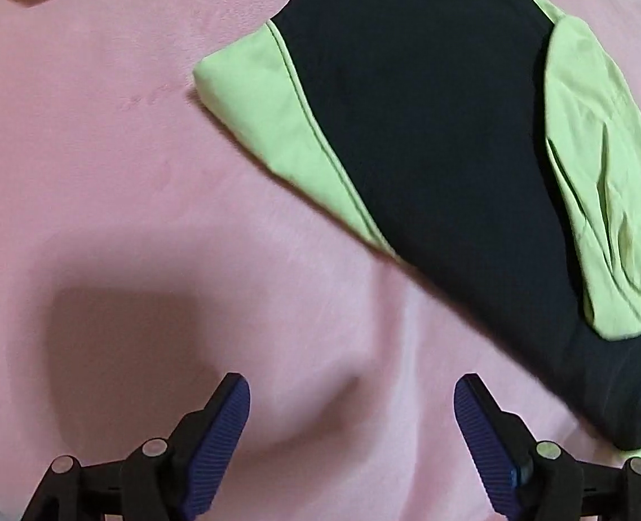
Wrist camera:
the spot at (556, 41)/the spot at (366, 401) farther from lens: the spot at (556, 41)
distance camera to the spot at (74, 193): 13 cm
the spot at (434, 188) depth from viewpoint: 17 cm
